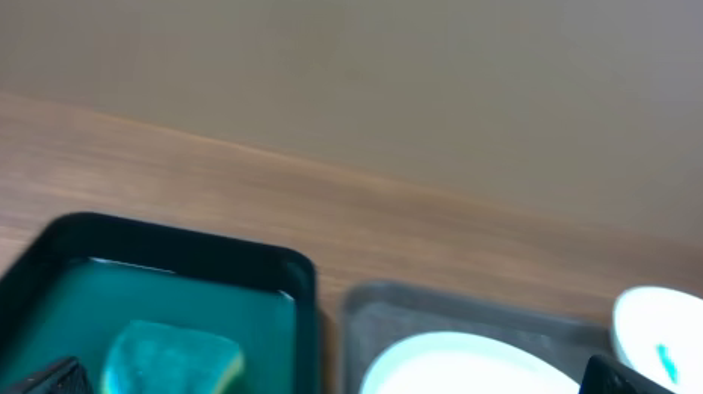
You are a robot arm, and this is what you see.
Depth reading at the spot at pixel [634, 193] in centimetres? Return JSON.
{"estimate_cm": 66.0}

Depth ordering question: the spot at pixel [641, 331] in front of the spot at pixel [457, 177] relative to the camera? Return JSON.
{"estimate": true}

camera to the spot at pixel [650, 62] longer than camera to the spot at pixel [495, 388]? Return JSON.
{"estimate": true}

